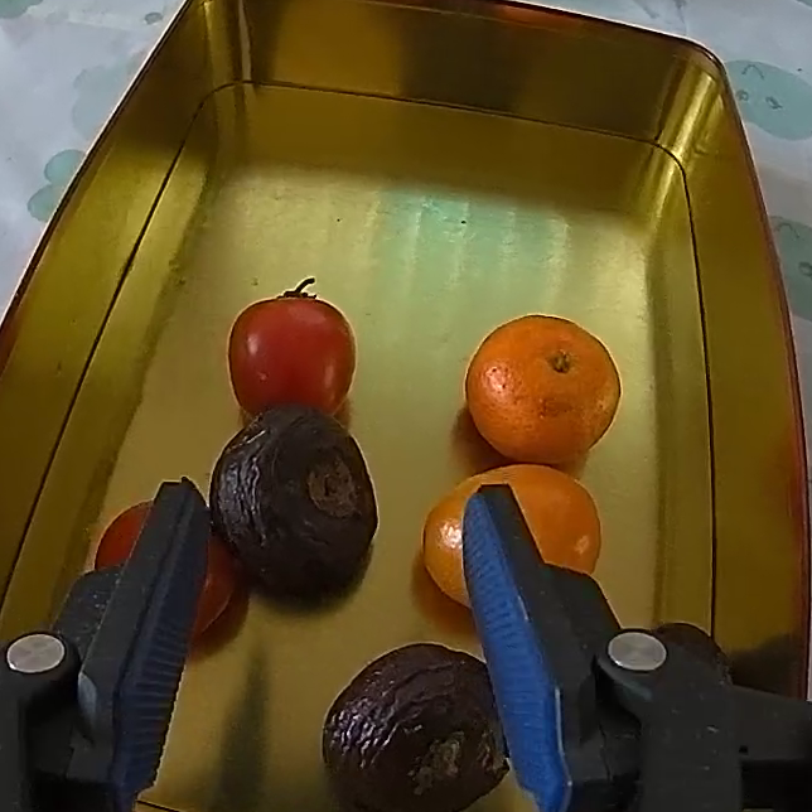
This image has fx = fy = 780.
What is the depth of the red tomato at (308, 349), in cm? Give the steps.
Real size ≈ 3.1 cm
Edge pixels: (228, 351), (354, 348)
Size in the image = sqrt((354 - 228)^2 + (351 - 348)^2) = 126 px
Distance = focal length * real size / size in the image = 780 * 3.1 / 126 = 19.2 cm
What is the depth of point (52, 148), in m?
0.264
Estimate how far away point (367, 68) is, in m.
0.264
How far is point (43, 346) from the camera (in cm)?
18.1
